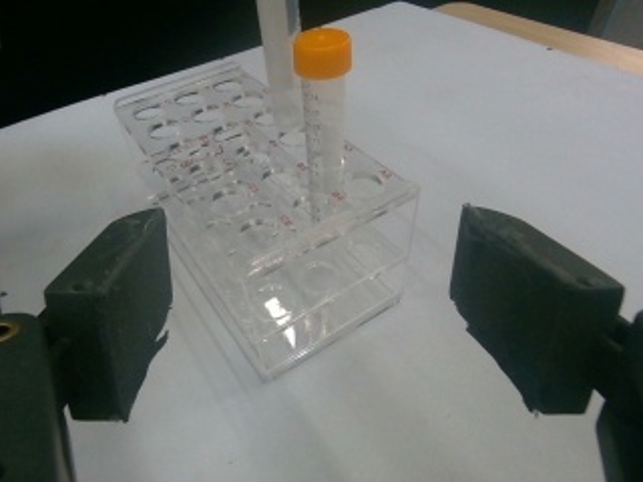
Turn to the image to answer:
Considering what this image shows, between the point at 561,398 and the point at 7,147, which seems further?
the point at 7,147

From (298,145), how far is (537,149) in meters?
0.196

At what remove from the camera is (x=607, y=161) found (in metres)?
0.304

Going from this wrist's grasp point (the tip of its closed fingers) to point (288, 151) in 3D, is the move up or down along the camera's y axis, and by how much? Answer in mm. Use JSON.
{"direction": "up", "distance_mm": 47}

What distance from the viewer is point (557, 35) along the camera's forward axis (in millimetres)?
501

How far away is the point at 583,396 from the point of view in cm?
7.9

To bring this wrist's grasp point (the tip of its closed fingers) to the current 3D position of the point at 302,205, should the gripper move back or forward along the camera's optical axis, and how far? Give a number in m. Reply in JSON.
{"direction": "forward", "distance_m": 0.059}

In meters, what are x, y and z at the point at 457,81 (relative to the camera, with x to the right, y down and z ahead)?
(0.116, -0.139, 0.390)

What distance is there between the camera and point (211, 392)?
189mm

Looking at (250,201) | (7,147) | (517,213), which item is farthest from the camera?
(7,147)

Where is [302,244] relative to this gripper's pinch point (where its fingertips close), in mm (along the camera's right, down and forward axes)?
(-5, -5, 41)

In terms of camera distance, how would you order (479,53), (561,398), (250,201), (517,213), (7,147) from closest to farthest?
(561,398) → (250,201) → (517,213) → (7,147) → (479,53)

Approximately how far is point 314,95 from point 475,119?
8.68 inches

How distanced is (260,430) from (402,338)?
7.7 cm

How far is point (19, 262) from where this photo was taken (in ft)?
0.803

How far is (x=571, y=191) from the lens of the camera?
0.283 meters

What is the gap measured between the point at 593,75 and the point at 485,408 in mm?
335

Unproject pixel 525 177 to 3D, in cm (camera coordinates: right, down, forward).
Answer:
(13.0, -4.1, 29.3)

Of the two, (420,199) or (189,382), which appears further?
(420,199)

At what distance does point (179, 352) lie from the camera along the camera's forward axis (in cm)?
20.3

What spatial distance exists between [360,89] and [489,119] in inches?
4.31

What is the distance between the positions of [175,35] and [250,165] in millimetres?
841

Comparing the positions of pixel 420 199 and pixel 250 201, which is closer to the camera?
pixel 250 201

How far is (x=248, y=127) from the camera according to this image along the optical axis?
0.217m

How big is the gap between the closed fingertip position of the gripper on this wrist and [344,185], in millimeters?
72

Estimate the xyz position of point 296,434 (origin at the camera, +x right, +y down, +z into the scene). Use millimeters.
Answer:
(-11, 79, 177)

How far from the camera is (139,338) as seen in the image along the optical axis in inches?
3.10
